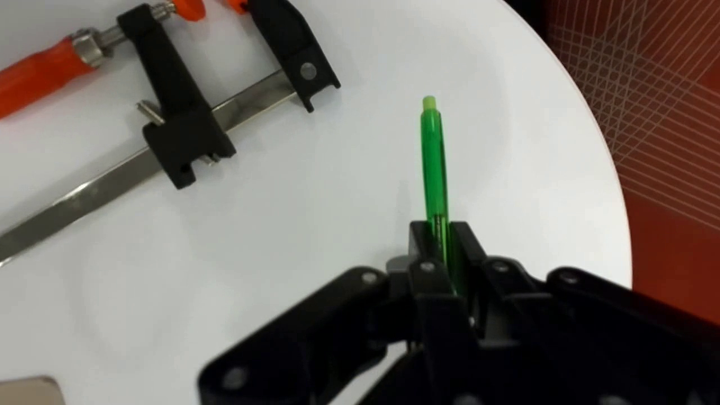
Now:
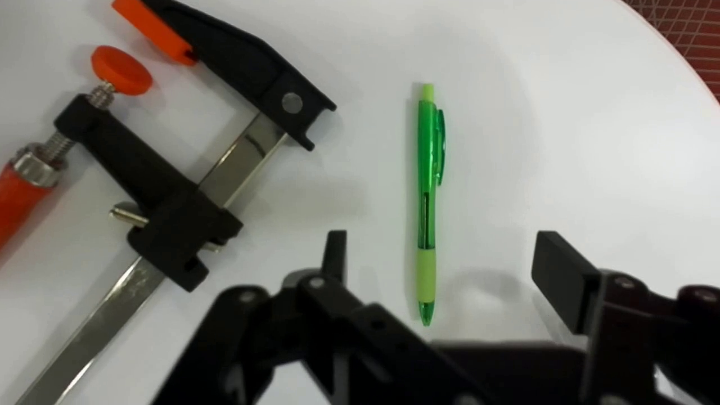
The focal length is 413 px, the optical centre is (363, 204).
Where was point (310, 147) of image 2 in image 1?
[310, 110]
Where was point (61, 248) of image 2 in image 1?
[82, 119]
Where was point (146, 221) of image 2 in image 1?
[162, 122]
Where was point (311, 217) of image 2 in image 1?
[292, 165]
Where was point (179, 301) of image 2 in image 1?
[168, 194]
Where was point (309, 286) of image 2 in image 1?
on the gripper
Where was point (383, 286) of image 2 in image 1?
[330, 239]
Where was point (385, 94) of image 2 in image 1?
[382, 90]
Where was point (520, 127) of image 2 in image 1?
[476, 153]
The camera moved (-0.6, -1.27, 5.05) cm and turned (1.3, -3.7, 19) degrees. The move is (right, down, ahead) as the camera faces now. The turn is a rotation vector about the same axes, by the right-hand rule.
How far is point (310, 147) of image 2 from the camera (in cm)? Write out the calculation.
Same point in image 1: (310, 110)
Lens distortion: small
Corrected for the turn = (310, 110) rotated by (-1.3, 3.7, -19) degrees = (311, 138)
Disparity in y = 138 - 147 = -9 px, too small to triangulate
Depth ≈ 19.5 cm
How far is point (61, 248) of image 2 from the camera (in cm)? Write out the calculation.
Same point in image 1: (82, 119)
Lens distortion: small
Corrected for the turn = (82, 119) rotated by (-1.3, 3.7, -19) degrees = (109, 219)
Disparity in x = 109 - 61 = 48 px
Pixels from centre = 109 - 363 = -254 px
Depth = (focal length · move right - pixels from centre · move ahead) / disparity = (413 · (-0.6) - (-254) · 5.05) / 48 = (-247.8 - (-1282.7)) / 48 = 1034.9 / 48 = 21.6 cm
